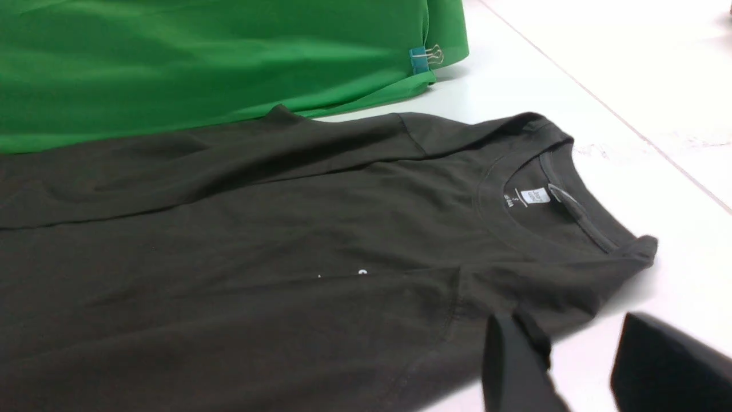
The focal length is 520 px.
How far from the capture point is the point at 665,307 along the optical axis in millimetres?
312

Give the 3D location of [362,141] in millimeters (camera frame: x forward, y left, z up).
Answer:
(524, 1, 73)

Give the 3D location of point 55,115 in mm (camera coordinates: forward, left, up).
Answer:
(628, 370, 119)

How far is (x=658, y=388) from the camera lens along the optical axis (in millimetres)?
105

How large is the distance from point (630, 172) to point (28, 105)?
65.1 cm

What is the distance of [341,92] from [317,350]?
1.269 feet

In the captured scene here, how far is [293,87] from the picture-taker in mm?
625

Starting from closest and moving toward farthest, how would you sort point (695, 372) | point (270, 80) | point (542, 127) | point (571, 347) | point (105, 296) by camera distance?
point (695, 372)
point (571, 347)
point (105, 296)
point (542, 127)
point (270, 80)

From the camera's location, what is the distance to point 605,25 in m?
0.723

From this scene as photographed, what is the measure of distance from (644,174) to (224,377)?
0.353m

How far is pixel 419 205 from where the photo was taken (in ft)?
1.396

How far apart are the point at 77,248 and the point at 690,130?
546 mm

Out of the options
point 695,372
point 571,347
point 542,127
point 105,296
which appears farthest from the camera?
point 542,127

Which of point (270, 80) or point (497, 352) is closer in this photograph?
point (497, 352)

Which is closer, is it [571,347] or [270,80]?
[571,347]

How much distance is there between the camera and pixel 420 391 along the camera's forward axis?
285mm

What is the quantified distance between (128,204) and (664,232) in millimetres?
448

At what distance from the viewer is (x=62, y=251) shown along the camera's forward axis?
44.0cm

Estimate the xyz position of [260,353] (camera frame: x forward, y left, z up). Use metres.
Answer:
(0.319, 0.063, -0.085)

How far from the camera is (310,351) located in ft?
1.035

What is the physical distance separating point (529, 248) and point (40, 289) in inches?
14.50

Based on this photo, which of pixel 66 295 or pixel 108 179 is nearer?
pixel 66 295

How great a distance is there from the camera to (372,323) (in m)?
0.327
